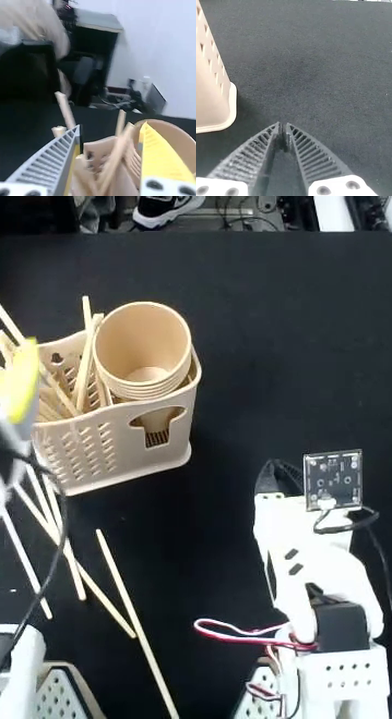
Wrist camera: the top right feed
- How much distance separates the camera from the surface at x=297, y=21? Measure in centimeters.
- Estimated at 32.9cm.
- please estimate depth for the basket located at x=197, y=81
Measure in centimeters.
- Around 14.1cm.
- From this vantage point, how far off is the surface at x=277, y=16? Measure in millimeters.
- That's 339mm.
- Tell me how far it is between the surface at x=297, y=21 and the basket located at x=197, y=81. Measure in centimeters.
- I get 23.7cm.
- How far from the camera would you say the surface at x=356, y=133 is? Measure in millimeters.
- Maybe 201mm.
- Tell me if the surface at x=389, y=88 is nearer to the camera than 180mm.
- No
